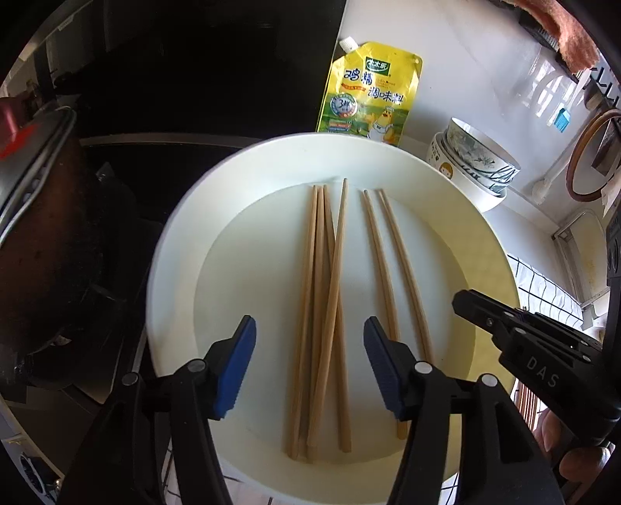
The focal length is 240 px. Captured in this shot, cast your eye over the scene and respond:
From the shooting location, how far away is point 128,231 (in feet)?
0.55

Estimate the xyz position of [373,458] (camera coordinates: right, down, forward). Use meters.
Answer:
(0.048, 0.147, 0.127)

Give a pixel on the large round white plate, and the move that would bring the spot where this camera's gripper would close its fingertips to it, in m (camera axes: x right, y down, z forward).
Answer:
(183, 249), offset (-0.085, -0.042, 0.014)

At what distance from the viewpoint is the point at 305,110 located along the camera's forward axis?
24.8 centimetres

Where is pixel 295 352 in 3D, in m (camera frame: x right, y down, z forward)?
(-0.010, 0.065, 0.159)

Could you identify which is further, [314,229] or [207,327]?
[314,229]

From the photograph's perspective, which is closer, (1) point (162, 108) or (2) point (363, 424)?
(2) point (363, 424)

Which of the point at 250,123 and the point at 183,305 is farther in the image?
the point at 250,123

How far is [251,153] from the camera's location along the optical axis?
0.572ft

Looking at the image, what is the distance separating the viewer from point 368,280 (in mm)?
199

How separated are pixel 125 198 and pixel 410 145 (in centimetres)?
39.0

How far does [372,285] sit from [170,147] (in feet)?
1.08

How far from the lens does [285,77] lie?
21.1cm

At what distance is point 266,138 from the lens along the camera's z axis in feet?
0.94

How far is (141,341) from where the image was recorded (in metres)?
0.16

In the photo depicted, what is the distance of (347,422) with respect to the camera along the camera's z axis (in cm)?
13.8

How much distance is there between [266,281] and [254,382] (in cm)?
7.7

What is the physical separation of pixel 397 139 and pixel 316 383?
0.34 metres
